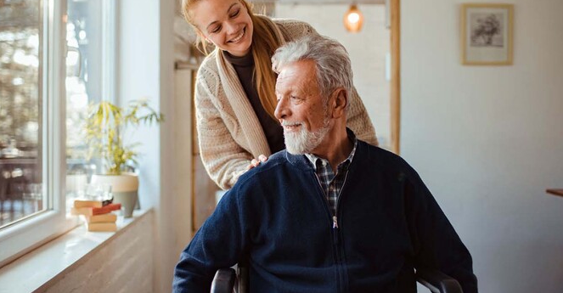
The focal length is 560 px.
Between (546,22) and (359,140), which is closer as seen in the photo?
(359,140)

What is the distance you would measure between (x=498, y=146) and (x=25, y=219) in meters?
2.66

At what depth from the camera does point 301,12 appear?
22.1 feet

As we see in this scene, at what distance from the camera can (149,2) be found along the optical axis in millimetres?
3313

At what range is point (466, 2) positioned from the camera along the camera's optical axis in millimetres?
3388

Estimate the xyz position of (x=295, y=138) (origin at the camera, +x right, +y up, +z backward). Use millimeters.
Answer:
(41, 22, -1597)

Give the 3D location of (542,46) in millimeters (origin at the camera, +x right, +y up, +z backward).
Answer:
(1571, 604, -3400)

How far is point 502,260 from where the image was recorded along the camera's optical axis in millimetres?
3461

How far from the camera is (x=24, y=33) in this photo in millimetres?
2054

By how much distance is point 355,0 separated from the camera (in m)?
5.62

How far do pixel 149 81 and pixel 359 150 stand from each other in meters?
1.97

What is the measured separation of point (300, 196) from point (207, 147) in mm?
524

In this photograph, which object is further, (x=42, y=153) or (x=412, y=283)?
(x=42, y=153)

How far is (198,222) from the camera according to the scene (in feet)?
12.9

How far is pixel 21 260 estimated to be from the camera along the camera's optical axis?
6.38ft

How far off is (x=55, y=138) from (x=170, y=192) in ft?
4.27

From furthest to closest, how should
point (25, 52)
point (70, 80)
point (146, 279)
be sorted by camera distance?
point (146, 279)
point (70, 80)
point (25, 52)

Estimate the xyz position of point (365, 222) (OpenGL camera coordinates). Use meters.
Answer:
(0.24, -0.21, -1.59)

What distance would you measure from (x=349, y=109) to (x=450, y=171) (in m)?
1.88

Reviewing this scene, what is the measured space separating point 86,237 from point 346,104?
135cm

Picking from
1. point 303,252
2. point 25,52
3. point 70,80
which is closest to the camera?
point 303,252

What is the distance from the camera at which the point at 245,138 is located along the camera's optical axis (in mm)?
1927

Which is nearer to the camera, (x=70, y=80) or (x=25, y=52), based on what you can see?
(x=25, y=52)
